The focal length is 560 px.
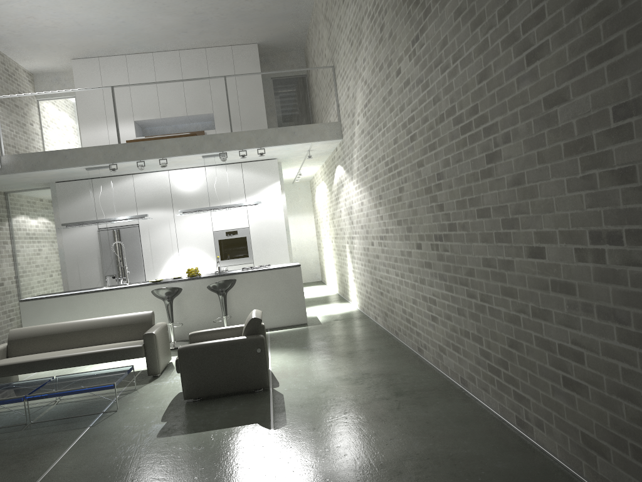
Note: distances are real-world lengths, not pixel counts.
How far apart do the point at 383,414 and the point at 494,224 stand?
1.73 metres

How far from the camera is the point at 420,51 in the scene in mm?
4776

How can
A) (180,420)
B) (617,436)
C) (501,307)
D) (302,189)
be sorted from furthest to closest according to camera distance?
1. (302,189)
2. (180,420)
3. (501,307)
4. (617,436)

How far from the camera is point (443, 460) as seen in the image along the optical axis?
339 centimetres

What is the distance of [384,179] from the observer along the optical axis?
22.1 feet

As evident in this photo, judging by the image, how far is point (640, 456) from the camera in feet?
8.03

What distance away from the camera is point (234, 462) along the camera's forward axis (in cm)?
374

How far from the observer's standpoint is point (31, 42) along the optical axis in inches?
447

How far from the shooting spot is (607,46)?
233 centimetres

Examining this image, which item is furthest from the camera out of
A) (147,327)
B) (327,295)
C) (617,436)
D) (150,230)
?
(327,295)

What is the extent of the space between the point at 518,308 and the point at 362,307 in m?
6.18

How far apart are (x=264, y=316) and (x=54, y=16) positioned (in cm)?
681

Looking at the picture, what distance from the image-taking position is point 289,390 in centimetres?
531

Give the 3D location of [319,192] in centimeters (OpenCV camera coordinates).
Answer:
(-4, -124, 1433)

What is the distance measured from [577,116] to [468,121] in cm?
135

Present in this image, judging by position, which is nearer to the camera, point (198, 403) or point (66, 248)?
point (198, 403)

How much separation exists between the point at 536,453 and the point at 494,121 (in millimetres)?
2037

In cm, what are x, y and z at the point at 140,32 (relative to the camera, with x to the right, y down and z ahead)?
(-373, -431, 1152)

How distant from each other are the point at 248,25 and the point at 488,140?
9.45 m

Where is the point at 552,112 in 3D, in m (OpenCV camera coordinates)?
(1.17, -0.65, 2.81)

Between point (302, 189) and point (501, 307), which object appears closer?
point (501, 307)

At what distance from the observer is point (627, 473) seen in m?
2.55

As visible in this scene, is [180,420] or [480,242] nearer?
[480,242]
